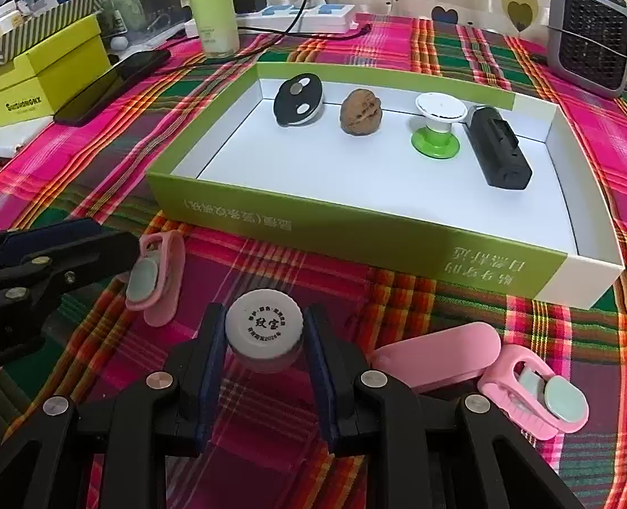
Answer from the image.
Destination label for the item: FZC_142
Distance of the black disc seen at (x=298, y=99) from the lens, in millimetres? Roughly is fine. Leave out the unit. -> 226
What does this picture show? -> A robot gripper is positioned around a small white-topped item on a table, with a shallow box of assorted objects behind it.
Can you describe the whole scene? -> A table covered with a bright plaid cloth holds an open green and white box containing a walnut and a few other small items. In front of it, black gripper fingers surround a small container with a white lid, and pink objects lie on either side. Behind the box are a yellow-green carton, some cables and other household things.
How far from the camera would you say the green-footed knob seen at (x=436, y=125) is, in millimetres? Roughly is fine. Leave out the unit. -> 194
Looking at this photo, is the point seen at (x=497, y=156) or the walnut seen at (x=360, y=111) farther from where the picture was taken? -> walnut
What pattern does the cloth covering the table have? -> It has a colourful plaid pattern with pink, green, yellow and orange stripes.
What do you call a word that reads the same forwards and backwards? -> A palindrome
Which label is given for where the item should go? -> FZC_142
